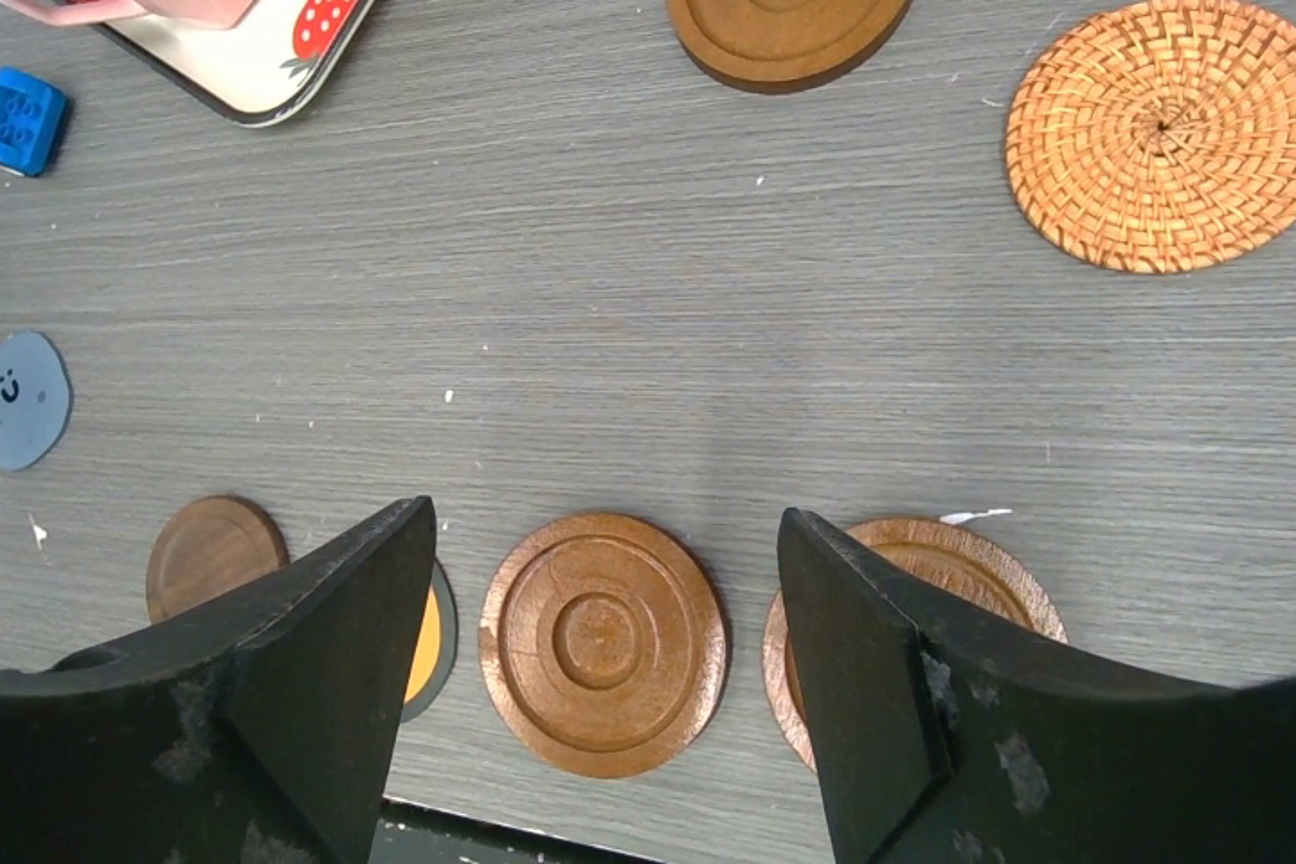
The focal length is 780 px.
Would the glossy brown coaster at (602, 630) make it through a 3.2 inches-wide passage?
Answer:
no
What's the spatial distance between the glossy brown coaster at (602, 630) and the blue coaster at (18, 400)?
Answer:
Best guess: 15.6 inches.
